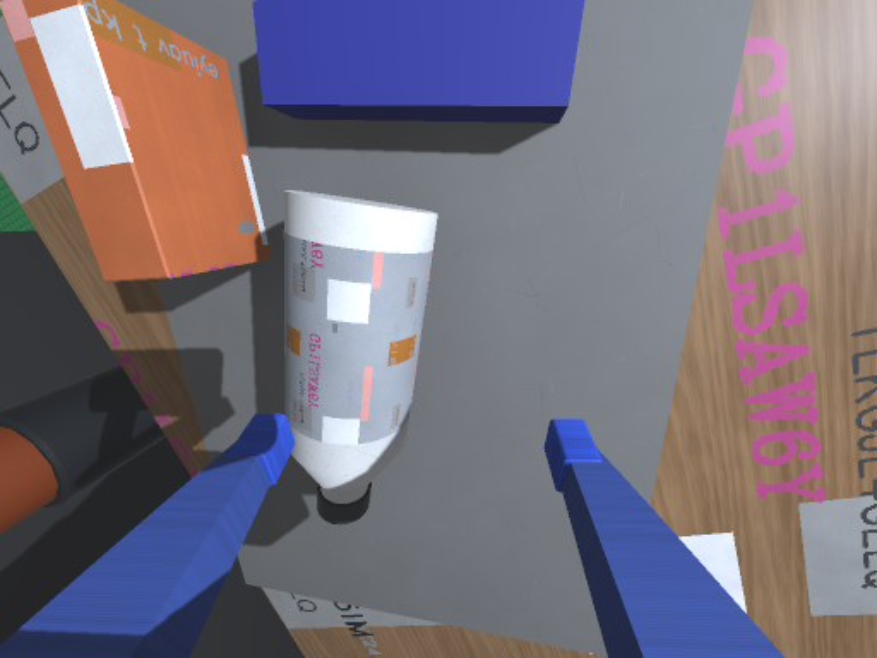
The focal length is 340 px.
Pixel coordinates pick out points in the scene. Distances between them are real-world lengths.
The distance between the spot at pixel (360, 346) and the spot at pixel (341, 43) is 11.7 cm.
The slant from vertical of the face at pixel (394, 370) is 32 degrees.
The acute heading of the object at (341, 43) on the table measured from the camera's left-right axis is 3 degrees.
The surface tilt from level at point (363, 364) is 30 degrees.
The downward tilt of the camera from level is 68 degrees.
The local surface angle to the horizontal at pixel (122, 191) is 0 degrees.
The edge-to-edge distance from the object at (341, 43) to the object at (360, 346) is 3.4 cm.
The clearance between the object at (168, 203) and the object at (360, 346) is 3.4 cm.
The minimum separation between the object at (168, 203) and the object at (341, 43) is 3.1 cm.
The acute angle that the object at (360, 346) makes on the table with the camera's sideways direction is 81 degrees.
